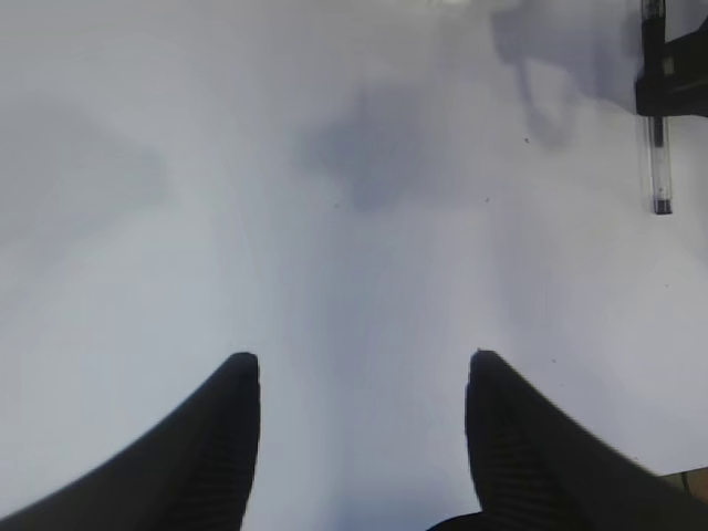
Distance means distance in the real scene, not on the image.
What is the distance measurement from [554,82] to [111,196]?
24.4 centimetres

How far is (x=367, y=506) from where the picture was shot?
0.30 m

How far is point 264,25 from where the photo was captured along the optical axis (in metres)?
0.27

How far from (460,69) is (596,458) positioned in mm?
254

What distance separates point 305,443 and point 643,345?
0.680 feet

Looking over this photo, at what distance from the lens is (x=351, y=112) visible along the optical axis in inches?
11.22

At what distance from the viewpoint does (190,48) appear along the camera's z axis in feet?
0.88

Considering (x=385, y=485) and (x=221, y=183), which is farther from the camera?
(x=385, y=485)

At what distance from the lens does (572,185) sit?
0.31 meters

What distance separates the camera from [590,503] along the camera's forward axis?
66 millimetres

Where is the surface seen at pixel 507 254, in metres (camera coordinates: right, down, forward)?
(0.086, 0.004, 0.307)

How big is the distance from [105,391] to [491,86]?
254 mm

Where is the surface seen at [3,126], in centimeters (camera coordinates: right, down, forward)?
(-16.1, -5.5, 25.1)

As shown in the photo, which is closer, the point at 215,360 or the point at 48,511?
the point at 48,511

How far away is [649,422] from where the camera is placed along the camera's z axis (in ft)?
1.09

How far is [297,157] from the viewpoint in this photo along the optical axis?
0.28 metres

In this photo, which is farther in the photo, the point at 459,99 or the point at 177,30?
the point at 459,99
